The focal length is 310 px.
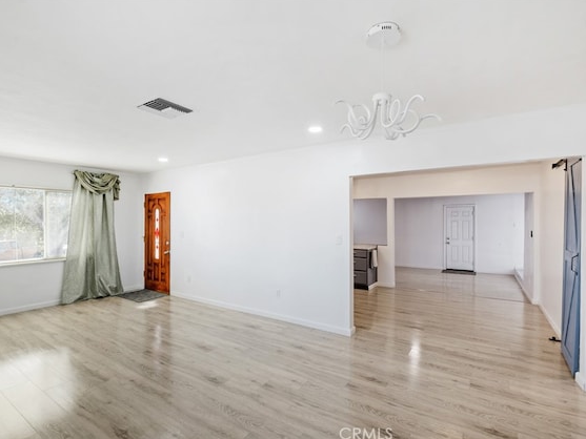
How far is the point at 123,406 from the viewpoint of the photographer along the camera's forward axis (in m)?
2.46

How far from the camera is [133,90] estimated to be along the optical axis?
2392 millimetres

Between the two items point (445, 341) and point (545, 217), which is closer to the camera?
point (445, 341)

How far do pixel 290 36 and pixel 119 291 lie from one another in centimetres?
617

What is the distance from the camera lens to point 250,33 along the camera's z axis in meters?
1.68

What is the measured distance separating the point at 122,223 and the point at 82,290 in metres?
1.51

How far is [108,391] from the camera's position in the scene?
105 inches

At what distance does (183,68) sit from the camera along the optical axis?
2059 millimetres

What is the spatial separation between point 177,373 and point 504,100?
12.9ft

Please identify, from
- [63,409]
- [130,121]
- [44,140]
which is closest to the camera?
[63,409]

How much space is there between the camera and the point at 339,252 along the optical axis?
414cm

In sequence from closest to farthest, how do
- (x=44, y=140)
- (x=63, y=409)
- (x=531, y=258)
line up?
1. (x=63, y=409)
2. (x=44, y=140)
3. (x=531, y=258)

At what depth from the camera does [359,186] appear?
7.34 meters

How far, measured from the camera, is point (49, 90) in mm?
2364

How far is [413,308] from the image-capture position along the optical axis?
5264mm

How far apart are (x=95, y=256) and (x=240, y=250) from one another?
301 cm

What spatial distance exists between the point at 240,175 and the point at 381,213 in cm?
548

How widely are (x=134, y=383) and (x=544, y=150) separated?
173 inches

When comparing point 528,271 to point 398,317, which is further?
point 528,271

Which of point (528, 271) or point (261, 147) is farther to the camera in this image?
point (528, 271)

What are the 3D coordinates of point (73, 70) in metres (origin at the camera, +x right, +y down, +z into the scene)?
(-1.51, -1.02, 2.06)

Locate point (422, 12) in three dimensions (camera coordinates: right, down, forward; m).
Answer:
(0.64, -1.03, 1.53)

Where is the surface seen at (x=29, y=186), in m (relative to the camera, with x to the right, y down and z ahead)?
(-4.43, -0.56, 5.04)
